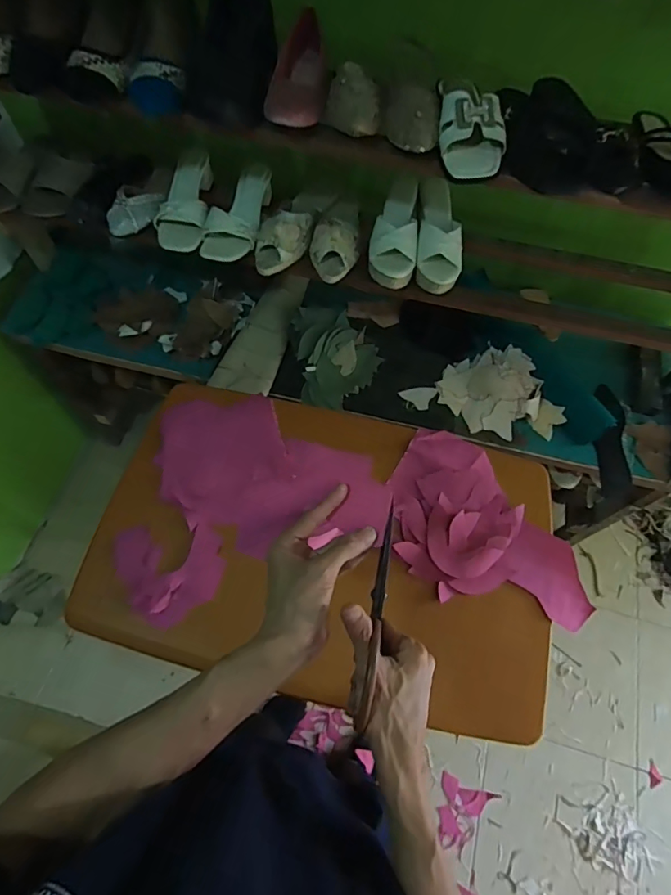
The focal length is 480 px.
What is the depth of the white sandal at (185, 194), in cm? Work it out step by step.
Edges: (196, 150), (175, 252)
True span ≈ 20.0 cm
Span in pixels = √((196 - 175)² + (252 - 150)²) = 104 px
Depth = focal length × true span / span in pixels = 480 × 20.0 / 104 = 92.3 cm
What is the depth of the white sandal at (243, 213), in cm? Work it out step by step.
Edges: (254, 164), (219, 262)
True span ≈ 19.3 cm
Span in pixels = √((254 - 219)² + (262 - 164)²) = 104 px
Depth = focal length × true span / span in pixels = 480 × 19.3 / 104 = 89.1 cm
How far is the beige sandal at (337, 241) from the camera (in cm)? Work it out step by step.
Edges: (336, 200), (336, 283)
True span ≈ 15.3 cm
Span in pixels = 283 - 200 = 83 px
Depth = focal length × true span / span in pixels = 480 × 15.3 / 83 = 88.5 cm
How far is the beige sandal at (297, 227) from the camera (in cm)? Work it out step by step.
Edges: (312, 190), (265, 277)
True span ≈ 18.2 cm
Span in pixels = √((312 - 265)² + (277 - 190)²) = 99 px
Depth = focal length × true span / span in pixels = 480 × 18.2 / 99 = 88.2 cm
